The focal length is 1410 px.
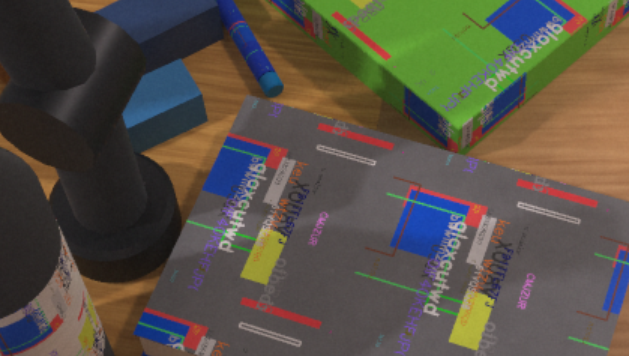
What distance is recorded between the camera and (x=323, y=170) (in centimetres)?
82.3

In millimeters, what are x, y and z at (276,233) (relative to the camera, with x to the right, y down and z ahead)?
(-21, 32, 802)

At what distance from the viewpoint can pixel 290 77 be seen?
896mm

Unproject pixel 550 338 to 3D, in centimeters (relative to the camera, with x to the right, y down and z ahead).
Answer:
(12.7, 8.7, 75.9)

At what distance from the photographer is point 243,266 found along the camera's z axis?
79.2cm

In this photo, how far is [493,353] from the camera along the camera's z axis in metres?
0.756

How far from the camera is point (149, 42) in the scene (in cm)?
87.7

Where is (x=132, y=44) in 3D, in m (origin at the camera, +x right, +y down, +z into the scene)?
(-0.092, -0.068, 0.715)

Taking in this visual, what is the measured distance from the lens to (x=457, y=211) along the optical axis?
0.803 meters

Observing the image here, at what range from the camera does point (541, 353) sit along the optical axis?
29.70 inches

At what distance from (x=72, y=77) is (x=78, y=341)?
13.6 centimetres

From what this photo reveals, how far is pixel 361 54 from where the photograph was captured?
0.865 meters

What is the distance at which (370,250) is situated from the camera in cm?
79.3
